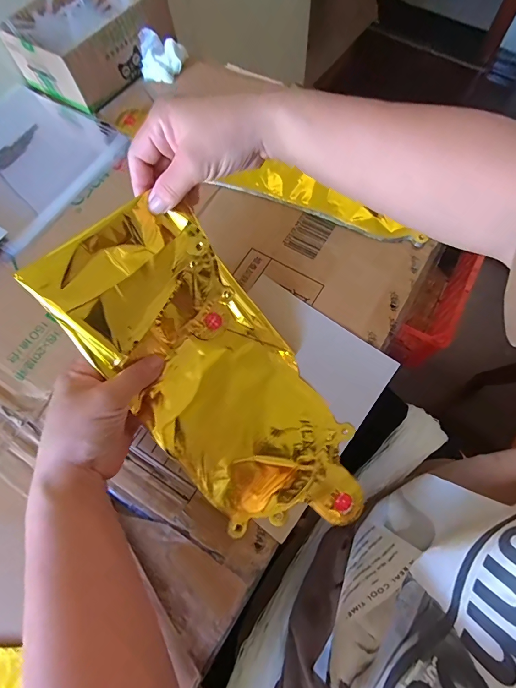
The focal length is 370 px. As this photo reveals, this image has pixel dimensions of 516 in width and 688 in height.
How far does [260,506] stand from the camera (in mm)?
313

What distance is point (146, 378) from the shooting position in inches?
11.49

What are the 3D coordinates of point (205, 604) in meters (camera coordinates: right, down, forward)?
(-0.041, 0.208, 0.293)

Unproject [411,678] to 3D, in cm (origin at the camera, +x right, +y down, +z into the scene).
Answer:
(7.8, 17.1, 18.8)

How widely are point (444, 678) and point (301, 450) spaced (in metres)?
0.171

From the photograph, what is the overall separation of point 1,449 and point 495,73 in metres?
2.293

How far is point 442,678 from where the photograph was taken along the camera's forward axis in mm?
186

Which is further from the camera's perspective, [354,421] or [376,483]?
[376,483]

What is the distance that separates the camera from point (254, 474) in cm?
32.1

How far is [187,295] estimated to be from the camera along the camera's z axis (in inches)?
12.46

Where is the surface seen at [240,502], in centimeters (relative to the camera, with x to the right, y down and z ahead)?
(-1.5, 13.4, 31.2)

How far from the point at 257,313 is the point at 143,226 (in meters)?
0.122

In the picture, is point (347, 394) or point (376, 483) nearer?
point (347, 394)

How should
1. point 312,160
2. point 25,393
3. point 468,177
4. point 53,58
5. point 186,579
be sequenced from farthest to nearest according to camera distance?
point 53,58 → point 25,393 → point 186,579 → point 312,160 → point 468,177

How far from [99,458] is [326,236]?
1.024 ft

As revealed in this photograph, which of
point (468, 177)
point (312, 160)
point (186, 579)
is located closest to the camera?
point (468, 177)

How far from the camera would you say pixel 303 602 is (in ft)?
1.249

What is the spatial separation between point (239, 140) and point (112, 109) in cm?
34.4

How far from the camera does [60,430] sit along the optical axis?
26.1 cm

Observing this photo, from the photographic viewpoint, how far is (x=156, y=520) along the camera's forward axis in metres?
0.315

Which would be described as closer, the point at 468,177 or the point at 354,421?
the point at 468,177

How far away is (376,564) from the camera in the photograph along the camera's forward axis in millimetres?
317

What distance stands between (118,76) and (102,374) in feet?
1.433
